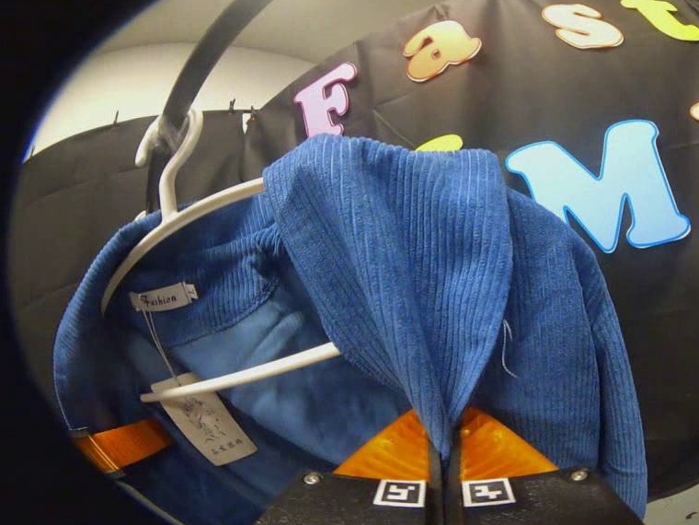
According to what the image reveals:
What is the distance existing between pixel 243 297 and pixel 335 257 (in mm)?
77

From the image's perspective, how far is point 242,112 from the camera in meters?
1.10

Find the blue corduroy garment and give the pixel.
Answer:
(396,242)

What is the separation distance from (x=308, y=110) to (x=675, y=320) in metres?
1.25

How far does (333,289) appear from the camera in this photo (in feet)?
0.39

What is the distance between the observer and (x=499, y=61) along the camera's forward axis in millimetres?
479

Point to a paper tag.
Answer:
[209,422]

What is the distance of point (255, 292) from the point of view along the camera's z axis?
166 mm

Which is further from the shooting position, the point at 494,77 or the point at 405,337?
the point at 494,77

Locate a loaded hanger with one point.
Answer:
(169, 226)

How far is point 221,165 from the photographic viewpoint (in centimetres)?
112.1

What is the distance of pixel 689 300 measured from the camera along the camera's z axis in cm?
27.2

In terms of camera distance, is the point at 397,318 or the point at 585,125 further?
the point at 585,125

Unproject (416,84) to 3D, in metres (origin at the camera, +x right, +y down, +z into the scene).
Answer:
(0.132, -0.540, 0.640)

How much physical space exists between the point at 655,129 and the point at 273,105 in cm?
125.1

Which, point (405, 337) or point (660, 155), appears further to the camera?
point (660, 155)

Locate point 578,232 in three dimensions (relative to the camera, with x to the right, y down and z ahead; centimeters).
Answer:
(44.2, -7.2, 44.8)

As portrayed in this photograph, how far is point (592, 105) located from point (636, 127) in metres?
0.11

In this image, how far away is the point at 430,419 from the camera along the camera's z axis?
0.307 feet

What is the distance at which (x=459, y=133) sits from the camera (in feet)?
1.93
